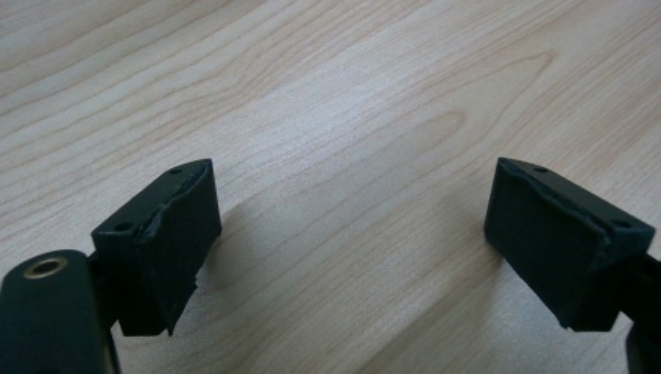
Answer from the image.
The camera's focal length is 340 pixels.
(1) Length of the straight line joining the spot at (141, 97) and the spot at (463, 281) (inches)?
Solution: 4.9 in
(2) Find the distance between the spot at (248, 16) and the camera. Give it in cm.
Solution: 13.8 cm
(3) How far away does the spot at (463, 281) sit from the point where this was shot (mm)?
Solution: 96 mm
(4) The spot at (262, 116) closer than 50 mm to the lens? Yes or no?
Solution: no
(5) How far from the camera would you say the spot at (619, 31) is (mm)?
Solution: 138 mm
